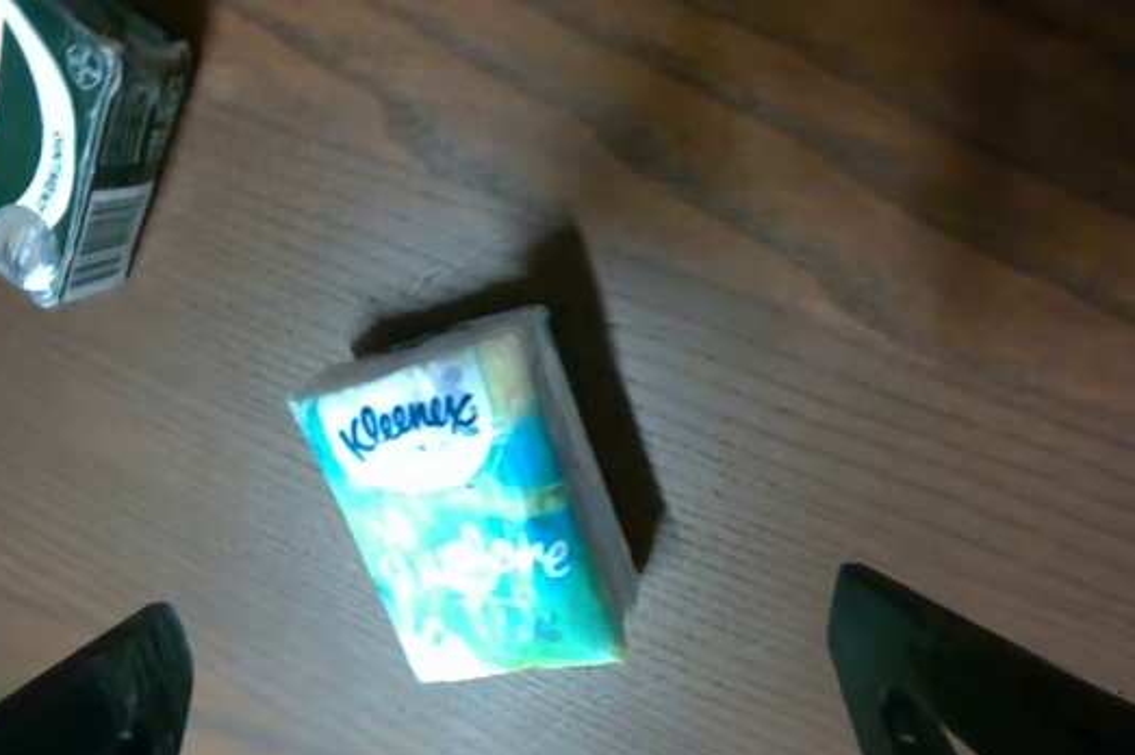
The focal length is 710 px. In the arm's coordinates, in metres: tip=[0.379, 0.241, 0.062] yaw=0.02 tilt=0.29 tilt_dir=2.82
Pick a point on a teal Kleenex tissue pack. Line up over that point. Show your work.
Teal Kleenex tissue pack: at (465, 497)
Where the gripper would land: (546, 504)
Error right in the image ~ -0.015 m
Error up in the image ~ 0.000 m
Image right, in the arm's axes = (cos(yaw), sin(yaw)) = (cos(0.02), sin(0.02)) = (1.000, 0.020)
Image up, in the arm's axes = (-sin(yaw), cos(yaw)) = (-0.020, 1.000)
Move = error right * image right + error up * image up = -0.015 * (1.000, 0.020) + 0.000 * (-0.020, 1.000) = (-0.015, 0.000) m
Goal = tip + move = (0.379, 0.241) + (-0.015, 0.000) = (0.364, 0.241) m
Length of the move = sqrt((-0.015)**2 + 0.000**2) = 0.015 m
Already lined up (within 0.02 m)? 0.015 < 0.02, so yes
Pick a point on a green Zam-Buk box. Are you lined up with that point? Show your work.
Green Zam-Buk box: at (5, 131)
Where the gripper would land: (546, 504)
Error right in the image ~ -0.115 m
Error up in the image ~ 0.066 m
Image right, in the arm's axes = (cos(yaw), sin(yaw)) = (cos(0.02), sin(0.02)) = (1.000, 0.020)
Image up, in the arm's axes = (-sin(yaw), cos(yaw)) = (-0.020, 1.000)
Move = error right * image right + error up * image up = -0.115 * (1.000, 0.020) + 0.066 * (-0.020, 1.000) = (-0.116, 0.064) m
Goal = tip + move = (0.379, 0.241) + (-0.116, 0.064) = (0.263, 0.305) m
Length of the move = sqrt((-0.116)**2 + 0.064**2) = 0.132 m
Lined up (within 0.02 m)? 0.132 >= 0.02, so no
